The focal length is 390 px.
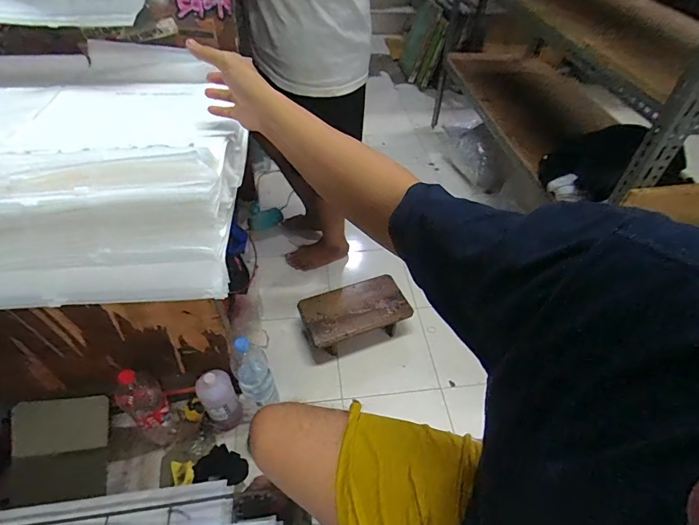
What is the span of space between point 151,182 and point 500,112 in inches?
52.56

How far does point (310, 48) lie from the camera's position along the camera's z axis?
0.811m

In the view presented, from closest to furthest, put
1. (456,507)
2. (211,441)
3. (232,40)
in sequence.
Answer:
1. (456,507)
2. (232,40)
3. (211,441)

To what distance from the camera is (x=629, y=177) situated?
0.883 m

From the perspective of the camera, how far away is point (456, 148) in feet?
5.681

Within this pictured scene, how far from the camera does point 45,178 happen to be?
383mm

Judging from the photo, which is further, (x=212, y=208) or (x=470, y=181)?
(x=470, y=181)

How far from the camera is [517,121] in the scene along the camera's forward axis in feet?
4.598

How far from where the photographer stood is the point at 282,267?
1427 millimetres

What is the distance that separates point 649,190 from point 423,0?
215.1cm

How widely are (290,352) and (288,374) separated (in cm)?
6.6

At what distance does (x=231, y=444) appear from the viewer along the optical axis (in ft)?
3.340

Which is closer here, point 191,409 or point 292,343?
point 191,409

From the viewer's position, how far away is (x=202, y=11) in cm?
71.1

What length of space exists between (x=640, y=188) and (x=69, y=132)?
1126 mm

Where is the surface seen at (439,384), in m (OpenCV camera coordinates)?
(0.269, 0.363, 1.154)

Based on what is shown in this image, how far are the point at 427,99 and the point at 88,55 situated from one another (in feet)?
6.996

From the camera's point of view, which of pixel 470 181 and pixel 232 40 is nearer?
pixel 232 40

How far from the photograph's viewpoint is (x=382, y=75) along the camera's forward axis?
2.522 metres

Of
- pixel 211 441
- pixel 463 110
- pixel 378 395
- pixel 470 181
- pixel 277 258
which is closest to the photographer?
pixel 211 441

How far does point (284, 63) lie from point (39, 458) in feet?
3.485

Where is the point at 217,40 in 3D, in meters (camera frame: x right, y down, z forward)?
(-0.256, -0.429, 0.750)

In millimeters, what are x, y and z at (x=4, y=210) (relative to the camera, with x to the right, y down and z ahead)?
(-333, -50, 373)
